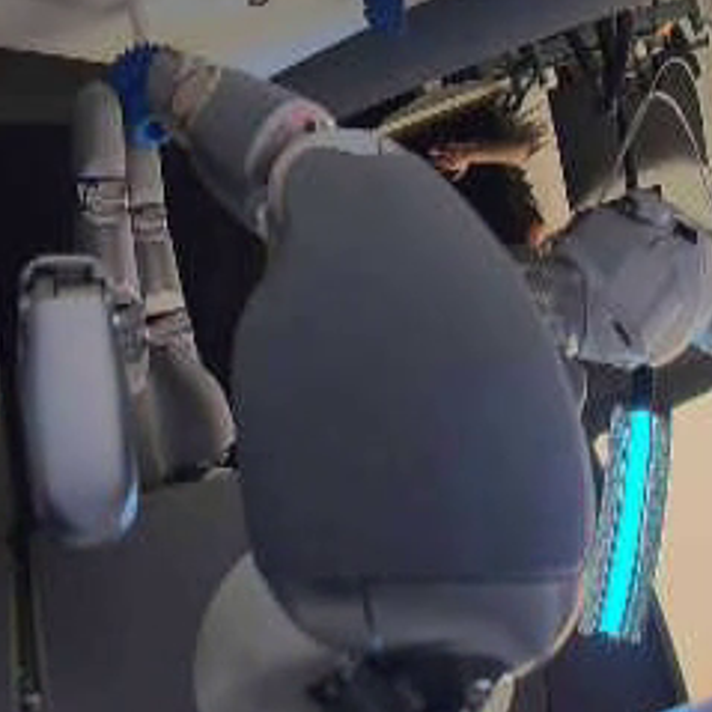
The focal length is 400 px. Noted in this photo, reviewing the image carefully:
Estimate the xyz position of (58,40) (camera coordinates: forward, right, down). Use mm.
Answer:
(94, -101, -88)

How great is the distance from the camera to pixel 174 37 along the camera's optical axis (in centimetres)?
13.6

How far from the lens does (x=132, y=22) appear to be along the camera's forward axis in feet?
0.360

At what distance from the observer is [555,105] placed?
1214 millimetres

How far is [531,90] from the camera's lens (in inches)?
46.55

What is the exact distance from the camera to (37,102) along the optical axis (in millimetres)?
130

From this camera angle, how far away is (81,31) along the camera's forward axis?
3.80 inches

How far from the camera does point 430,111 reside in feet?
4.681

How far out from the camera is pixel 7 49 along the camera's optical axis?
0.083m

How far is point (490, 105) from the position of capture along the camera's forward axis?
1475mm
